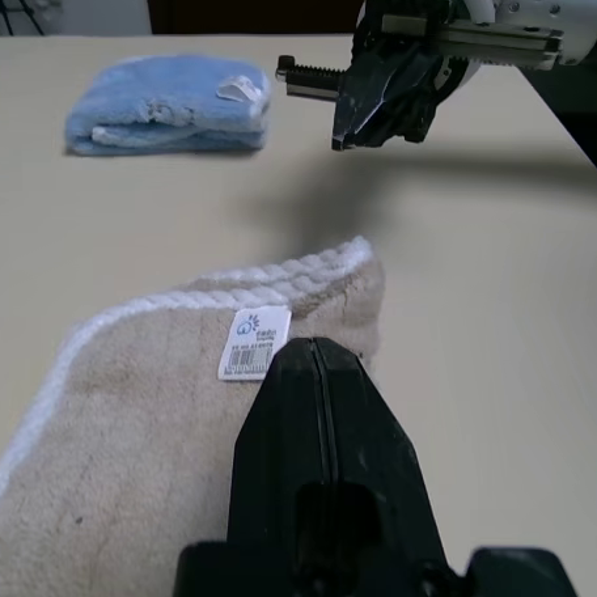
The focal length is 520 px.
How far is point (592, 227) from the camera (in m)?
0.336
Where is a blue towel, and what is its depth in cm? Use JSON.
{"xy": [151, 105], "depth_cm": 41.1}
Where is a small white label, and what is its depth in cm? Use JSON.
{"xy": [250, 360], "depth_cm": 20.1}
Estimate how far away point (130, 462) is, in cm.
17.9
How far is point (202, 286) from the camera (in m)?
0.244
